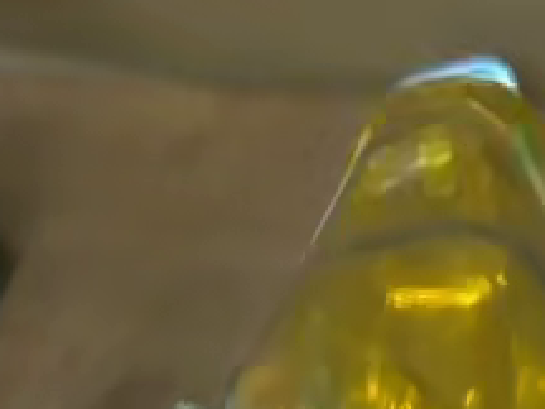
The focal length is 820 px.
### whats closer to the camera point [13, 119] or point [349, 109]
Point [349, 109].

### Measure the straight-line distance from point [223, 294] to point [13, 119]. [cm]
~34.4 cm.

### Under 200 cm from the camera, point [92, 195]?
Yep.

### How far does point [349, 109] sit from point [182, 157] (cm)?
~15.4 cm.

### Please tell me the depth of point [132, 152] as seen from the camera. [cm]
~76.9 cm.

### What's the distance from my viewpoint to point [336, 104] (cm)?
~68.9 cm.

